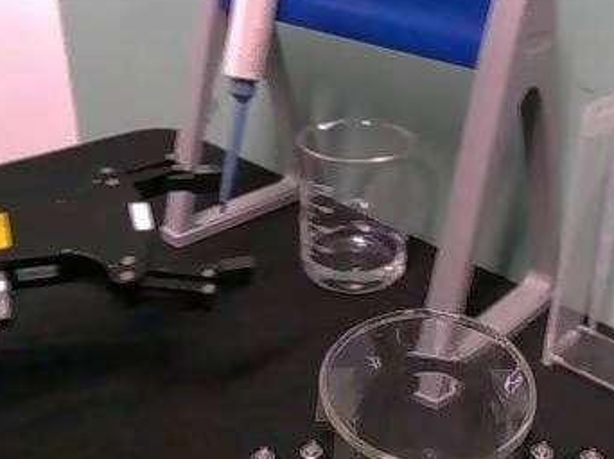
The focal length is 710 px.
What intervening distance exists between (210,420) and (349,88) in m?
0.339

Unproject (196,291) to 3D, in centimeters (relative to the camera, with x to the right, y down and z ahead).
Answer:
(-5.8, 3.2, 38.9)

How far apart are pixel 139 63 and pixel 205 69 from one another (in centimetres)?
38.2

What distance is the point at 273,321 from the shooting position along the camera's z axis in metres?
0.534

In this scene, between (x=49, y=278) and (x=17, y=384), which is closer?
(x=49, y=278)

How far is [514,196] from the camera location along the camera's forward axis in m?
0.549

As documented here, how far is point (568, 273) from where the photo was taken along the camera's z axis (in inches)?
17.71

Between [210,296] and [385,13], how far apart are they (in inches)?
8.43

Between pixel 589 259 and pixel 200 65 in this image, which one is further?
pixel 200 65

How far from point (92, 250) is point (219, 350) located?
15.0cm

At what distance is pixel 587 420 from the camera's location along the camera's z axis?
0.432m

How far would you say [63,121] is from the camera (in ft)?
3.654

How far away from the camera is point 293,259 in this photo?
0.609 m

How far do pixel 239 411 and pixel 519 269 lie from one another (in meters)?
0.259

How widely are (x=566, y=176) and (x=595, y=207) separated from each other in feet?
0.175

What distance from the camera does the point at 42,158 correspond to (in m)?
0.805

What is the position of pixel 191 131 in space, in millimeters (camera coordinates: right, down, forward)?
(-94, -82, 595)

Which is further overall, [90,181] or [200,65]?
[200,65]

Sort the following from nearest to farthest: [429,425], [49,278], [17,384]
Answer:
[429,425]
[49,278]
[17,384]

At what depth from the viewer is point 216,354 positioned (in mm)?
503

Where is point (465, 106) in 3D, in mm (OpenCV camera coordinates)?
(129, -100, 561)

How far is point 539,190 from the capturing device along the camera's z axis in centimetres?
48.6

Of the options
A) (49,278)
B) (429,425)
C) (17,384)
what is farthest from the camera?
(17,384)
